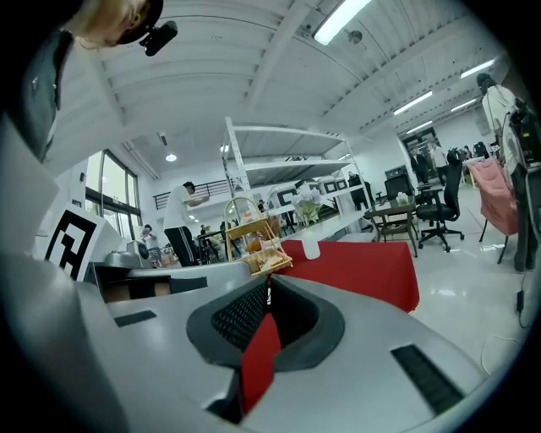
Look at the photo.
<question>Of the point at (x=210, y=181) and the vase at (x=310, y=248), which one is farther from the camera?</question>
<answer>That would be the point at (x=210, y=181).</answer>
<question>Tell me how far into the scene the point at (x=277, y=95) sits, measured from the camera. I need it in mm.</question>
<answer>Estimated at 1684mm.</answer>
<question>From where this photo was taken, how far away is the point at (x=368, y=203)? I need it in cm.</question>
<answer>I'd say 181.2cm.</answer>
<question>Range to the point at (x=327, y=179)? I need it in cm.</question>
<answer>It's about 159.2cm away.</answer>
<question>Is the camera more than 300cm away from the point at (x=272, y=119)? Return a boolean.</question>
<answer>false</answer>
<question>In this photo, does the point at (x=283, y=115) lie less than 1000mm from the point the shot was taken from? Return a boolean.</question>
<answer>false</answer>
